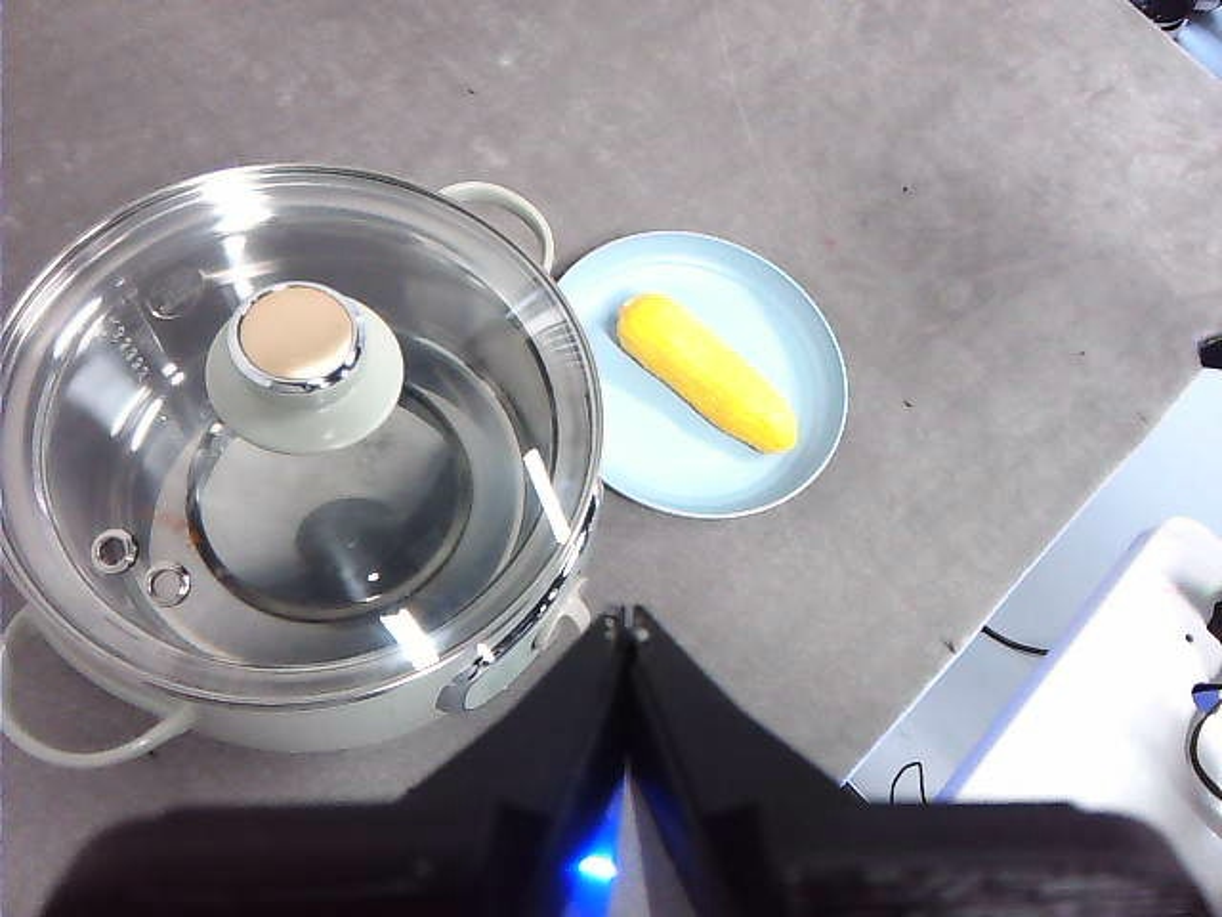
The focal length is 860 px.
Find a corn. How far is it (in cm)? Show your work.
Location: (659, 333)
Edges: (625, 303), (792, 445)
Size in pixels = sqrt((792 - 625)**2 + (445 - 303)**2) = 219 px
Physical size ~ 13.4 cm
Depth = focal length * physical size / size in pixels = 860 * 13.4 / 219 = 52.6 cm
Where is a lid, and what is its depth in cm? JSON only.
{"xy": [298, 425], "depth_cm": 32.2}
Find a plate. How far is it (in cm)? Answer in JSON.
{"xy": [669, 459], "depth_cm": 52.6}
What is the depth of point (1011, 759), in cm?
54.5
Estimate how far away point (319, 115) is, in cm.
57.5
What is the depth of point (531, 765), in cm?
8.5
